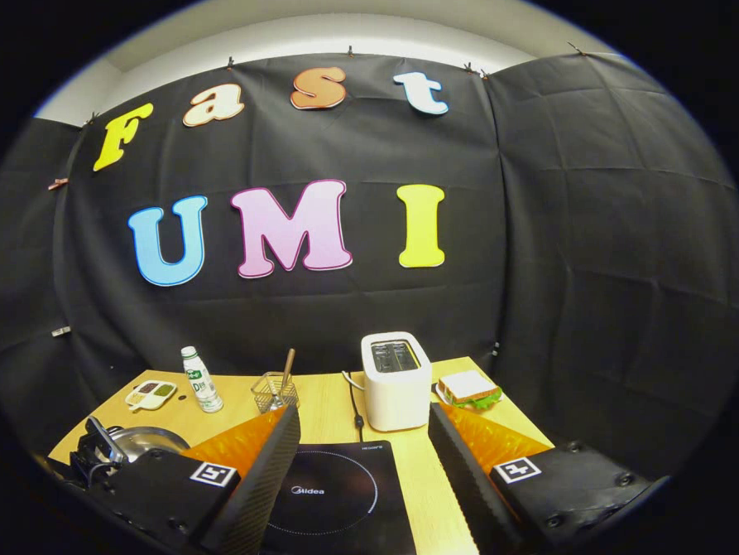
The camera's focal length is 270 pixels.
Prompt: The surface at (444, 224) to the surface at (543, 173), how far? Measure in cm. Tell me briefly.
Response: 49.9 cm

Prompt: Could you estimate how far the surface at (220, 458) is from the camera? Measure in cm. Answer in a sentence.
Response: It's about 6.8 cm away.

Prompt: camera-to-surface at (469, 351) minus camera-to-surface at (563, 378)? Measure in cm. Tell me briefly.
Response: 30.6 cm farther.

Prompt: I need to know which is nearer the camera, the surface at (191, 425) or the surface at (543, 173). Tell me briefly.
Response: The surface at (191, 425), I think.

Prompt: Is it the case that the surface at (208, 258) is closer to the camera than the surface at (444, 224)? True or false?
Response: true

